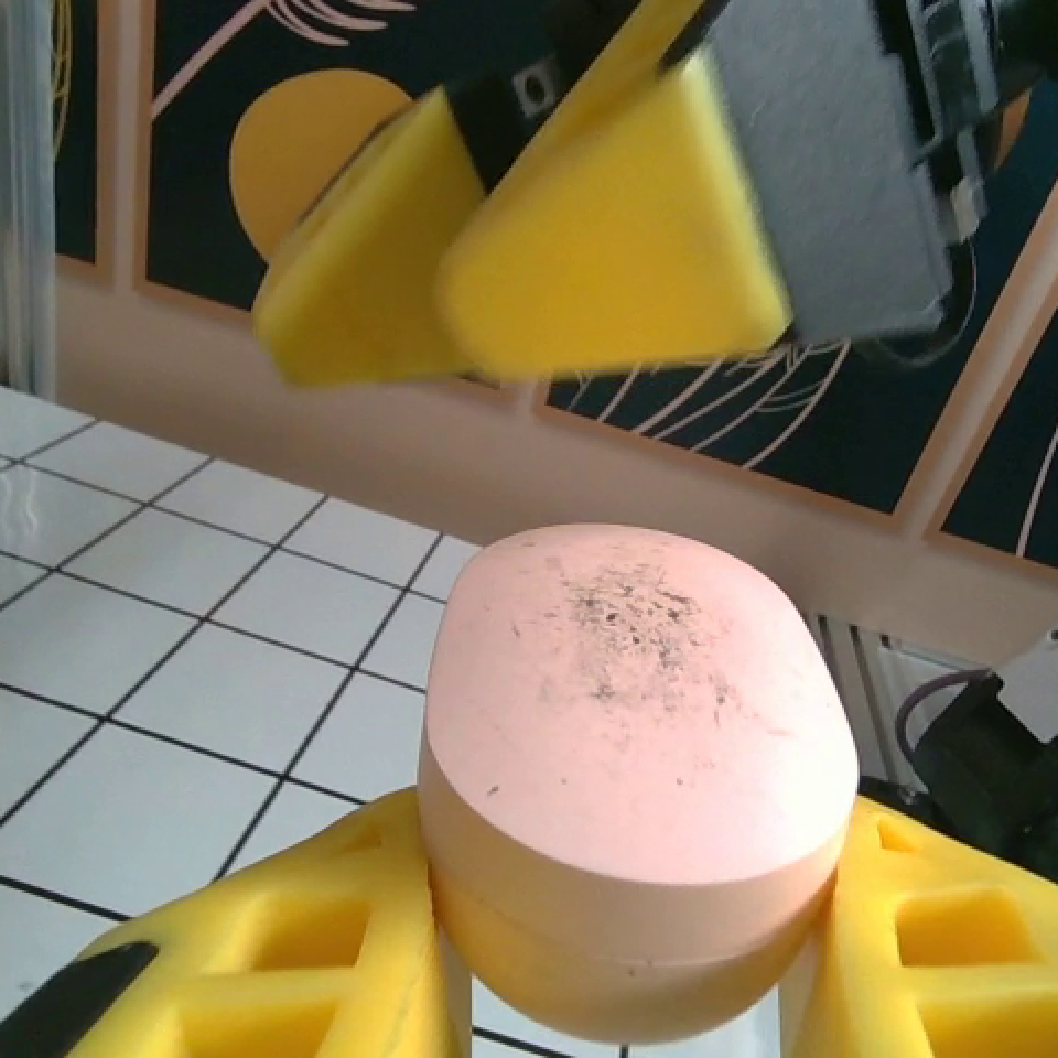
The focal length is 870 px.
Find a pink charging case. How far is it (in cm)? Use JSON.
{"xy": [638, 750], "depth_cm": 7.0}
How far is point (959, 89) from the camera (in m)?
0.133
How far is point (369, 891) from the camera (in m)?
0.069
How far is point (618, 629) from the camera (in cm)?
8.3
